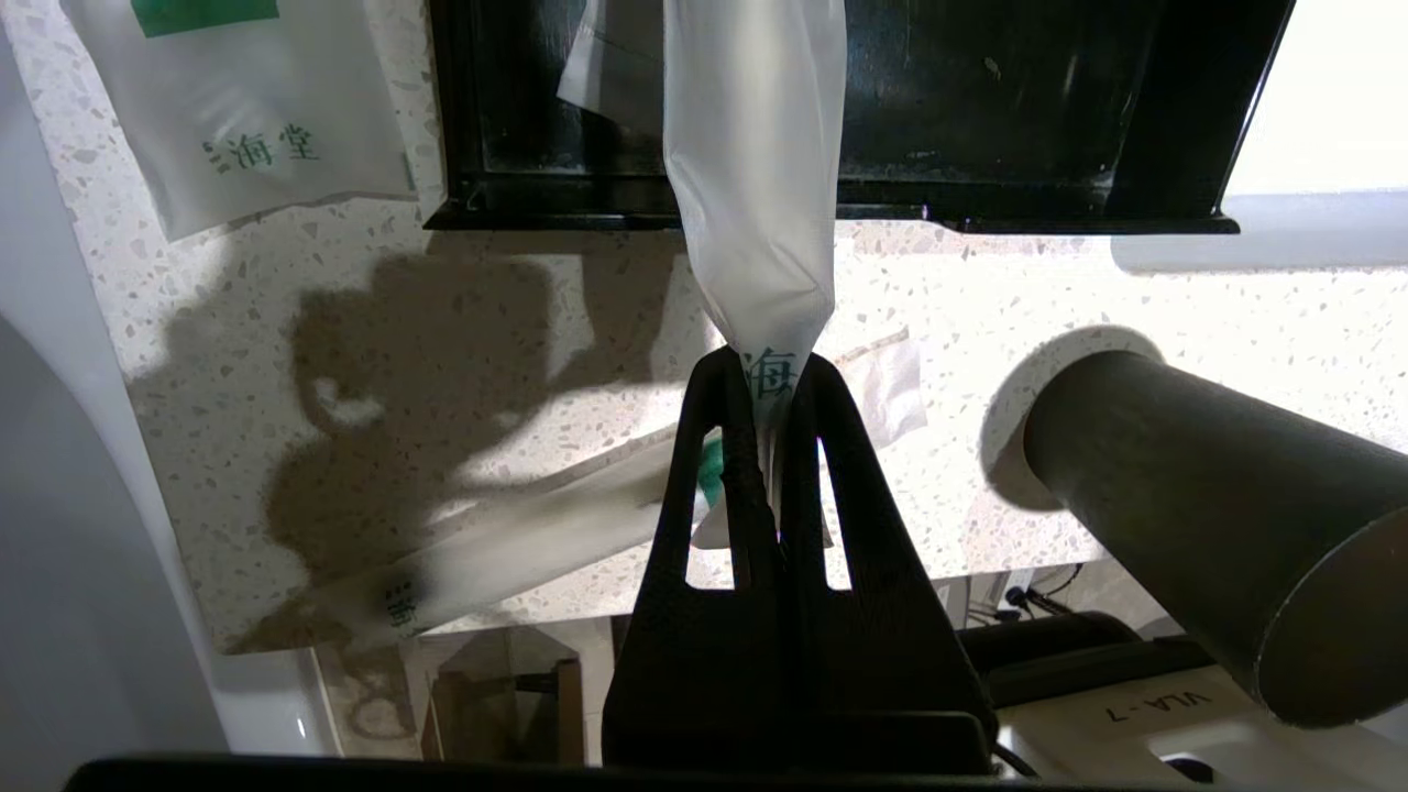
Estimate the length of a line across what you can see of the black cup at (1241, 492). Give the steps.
Actual size ~ 7.1 cm
Endpoints: (1189, 632), (1274, 405)
Size in pixels = sqrt((1274 - 1189)**2 + (632 - 405)**2) = 242 px
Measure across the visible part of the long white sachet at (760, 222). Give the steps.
Actual size ~ 2.5 cm
Endpoints: (682, 222), (834, 222)
Size in pixels = 834 - 682 = 152 px
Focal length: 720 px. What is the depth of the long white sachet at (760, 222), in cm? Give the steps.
Depth = focal length * actual size / size in pixels = 720 * 2.5 / 152 = 11.8 cm
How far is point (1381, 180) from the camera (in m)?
0.258
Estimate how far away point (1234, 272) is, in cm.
26.4
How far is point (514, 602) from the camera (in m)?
0.268
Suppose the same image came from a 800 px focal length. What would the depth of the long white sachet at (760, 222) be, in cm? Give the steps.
Depth = focal length * actual size / size in pixels = 800 * 2.5 / 152 = 13.2 cm
